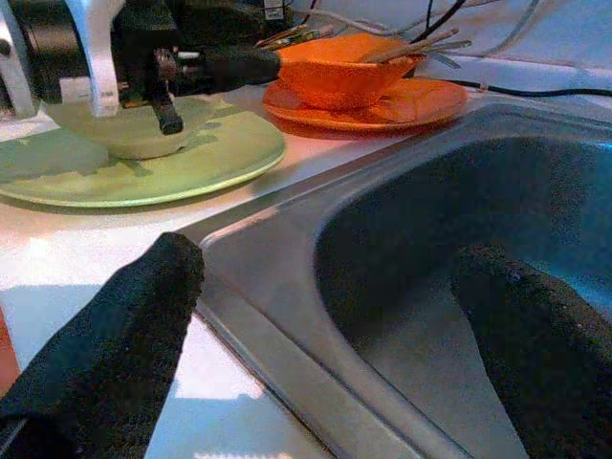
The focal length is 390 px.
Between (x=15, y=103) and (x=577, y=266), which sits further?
(x=577, y=266)

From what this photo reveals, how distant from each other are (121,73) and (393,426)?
0.21 metres

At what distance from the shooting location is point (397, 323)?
0.35m

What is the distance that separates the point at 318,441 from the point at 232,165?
8.23 inches

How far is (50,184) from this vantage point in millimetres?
274

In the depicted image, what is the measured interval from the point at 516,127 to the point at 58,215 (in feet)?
1.31

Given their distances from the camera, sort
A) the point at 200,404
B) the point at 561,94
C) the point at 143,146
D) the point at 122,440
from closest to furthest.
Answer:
the point at 122,440 → the point at 200,404 → the point at 143,146 → the point at 561,94

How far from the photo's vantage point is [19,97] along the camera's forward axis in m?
0.19

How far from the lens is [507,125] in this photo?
0.38 m

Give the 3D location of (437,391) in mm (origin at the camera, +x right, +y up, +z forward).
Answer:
(111, -141, 318)

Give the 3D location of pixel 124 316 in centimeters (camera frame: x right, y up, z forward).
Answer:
(-3.1, -1.6, 6.6)

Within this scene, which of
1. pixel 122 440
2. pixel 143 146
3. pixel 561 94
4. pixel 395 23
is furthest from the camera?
pixel 395 23

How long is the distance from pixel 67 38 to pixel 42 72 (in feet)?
0.07

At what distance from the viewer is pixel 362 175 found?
29.1cm

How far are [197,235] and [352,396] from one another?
0.13 meters

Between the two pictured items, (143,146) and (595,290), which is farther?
(595,290)

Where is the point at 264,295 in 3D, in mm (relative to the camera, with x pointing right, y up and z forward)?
(-19, -34, 183)

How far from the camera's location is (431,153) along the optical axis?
1.079 feet

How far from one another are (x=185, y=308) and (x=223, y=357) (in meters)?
0.07

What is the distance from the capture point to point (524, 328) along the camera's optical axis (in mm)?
75

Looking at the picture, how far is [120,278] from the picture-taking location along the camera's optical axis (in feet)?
0.25

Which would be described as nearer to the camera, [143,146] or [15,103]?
[15,103]

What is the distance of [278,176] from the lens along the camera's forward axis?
0.949 feet
